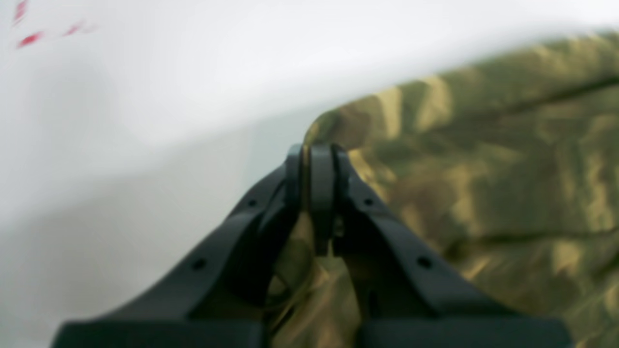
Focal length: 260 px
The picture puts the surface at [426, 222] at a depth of 159 millimeters.
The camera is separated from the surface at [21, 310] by 184 millimeters.
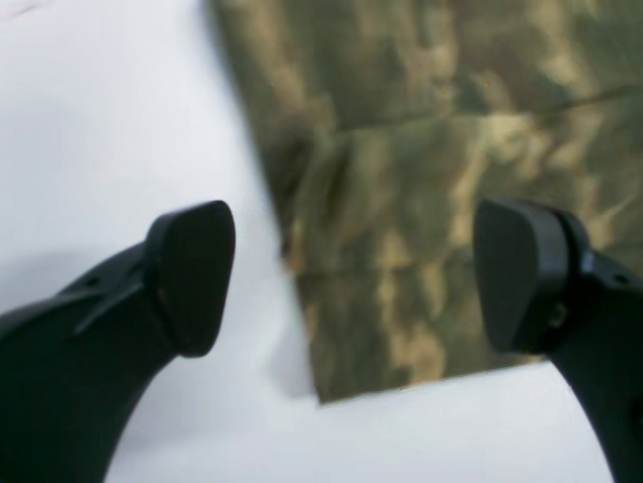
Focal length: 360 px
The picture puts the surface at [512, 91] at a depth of 184 millimeters.
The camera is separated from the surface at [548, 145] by 182 millimeters.
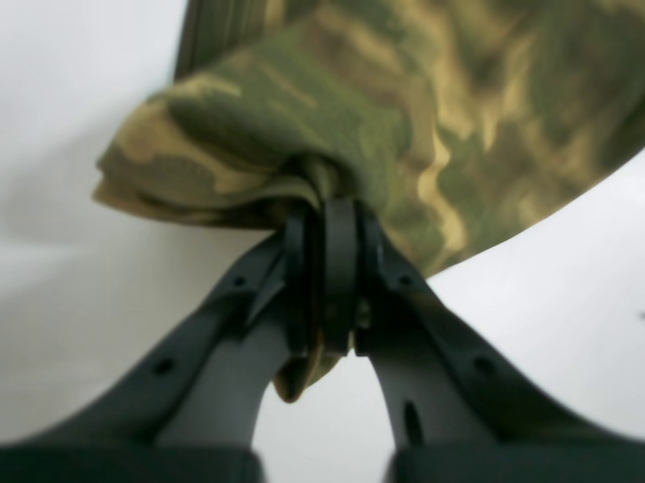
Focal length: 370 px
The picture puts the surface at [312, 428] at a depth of 164 millimeters.
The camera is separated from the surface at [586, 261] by 181 millimeters.
